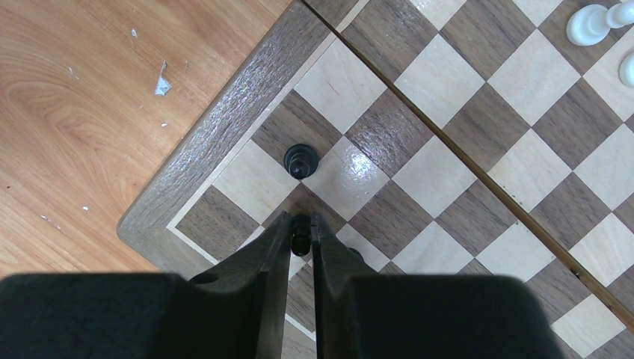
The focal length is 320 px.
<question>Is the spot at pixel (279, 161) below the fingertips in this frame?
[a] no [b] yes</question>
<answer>[a] no</answer>
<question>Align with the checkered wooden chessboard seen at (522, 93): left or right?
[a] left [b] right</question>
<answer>[b] right</answer>
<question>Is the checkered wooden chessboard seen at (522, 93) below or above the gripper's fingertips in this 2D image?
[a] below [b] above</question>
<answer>[b] above</answer>
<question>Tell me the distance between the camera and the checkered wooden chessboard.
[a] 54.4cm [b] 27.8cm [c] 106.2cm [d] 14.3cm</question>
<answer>[d] 14.3cm</answer>
